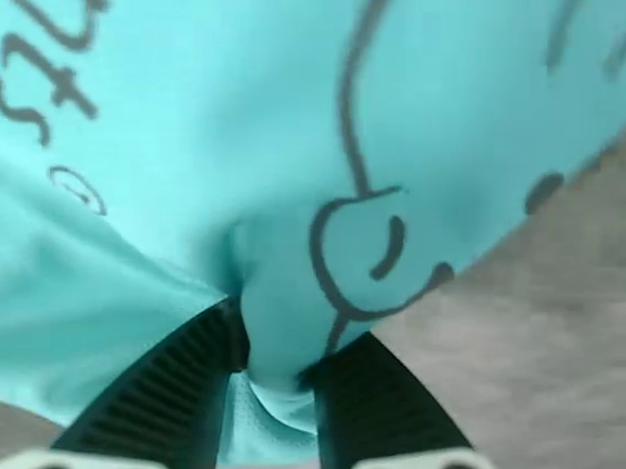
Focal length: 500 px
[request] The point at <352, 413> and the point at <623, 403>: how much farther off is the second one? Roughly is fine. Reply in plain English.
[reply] Something like 6 cm.
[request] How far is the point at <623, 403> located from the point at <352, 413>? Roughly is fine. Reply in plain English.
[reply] Estimated: 11 cm.
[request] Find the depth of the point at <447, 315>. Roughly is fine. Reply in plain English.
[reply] I'd estimate 13 cm.
